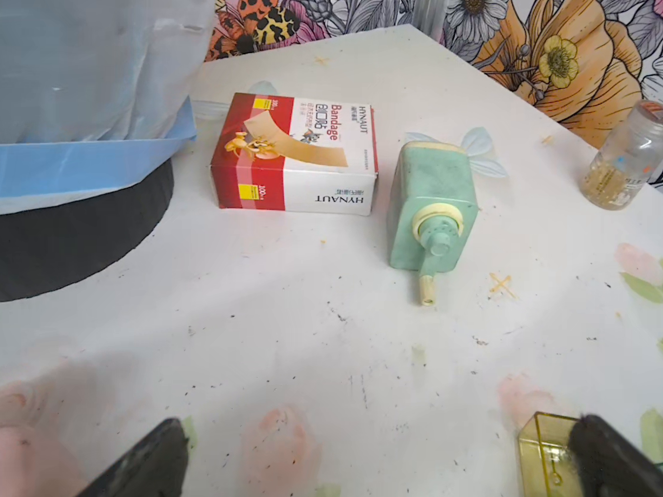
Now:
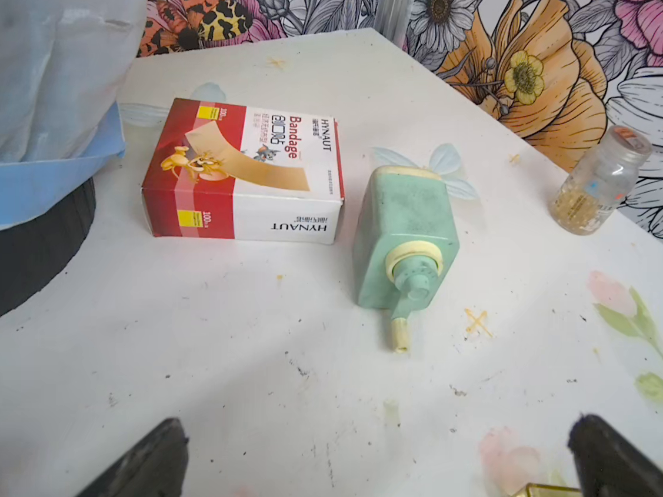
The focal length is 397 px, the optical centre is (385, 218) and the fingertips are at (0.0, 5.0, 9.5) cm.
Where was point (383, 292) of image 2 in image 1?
[412, 254]
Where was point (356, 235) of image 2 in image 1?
[389, 206]
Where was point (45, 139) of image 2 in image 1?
[140, 122]
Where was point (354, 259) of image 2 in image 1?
[387, 226]
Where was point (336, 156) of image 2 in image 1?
[372, 137]
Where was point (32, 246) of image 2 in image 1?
[130, 210]
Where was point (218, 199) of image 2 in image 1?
[271, 174]
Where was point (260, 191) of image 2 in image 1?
[306, 167]
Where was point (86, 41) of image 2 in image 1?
[171, 43]
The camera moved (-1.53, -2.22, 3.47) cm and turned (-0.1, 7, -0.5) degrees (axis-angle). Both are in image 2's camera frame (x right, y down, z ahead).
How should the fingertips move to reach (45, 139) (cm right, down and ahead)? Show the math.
Match in image 1: (140, 122)
Lens distortion: small, but non-square pixels can throw off triangulation
Depth by eye ≈ 19.4 cm
Right of the camera ≈ -16.7 cm
Down from the camera ≈ -3.6 cm
From the fingertips = (right, down, depth) - fingertips = (-16.7, -3.6, 19.4) - (0.0, 5.0, 9.5) = (-16.7, -8.6, 9.9) cm
Between the fingers? no
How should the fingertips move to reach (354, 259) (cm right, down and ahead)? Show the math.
Match in image 1: (387, 226)
Lens distortion: small, but non-square pixels can throw off triangulation
Depth by eye ≈ 30.1 cm
Right of the camera ≈ -2.4 cm
Down from the camera ≈ 2.9 cm
From the fingertips = (right, down, depth) - fingertips = (-2.4, 2.9, 30.1) - (0.0, 5.0, 9.5) = (-2.4, -2.1, 20.6) cm
Between the fingers? no
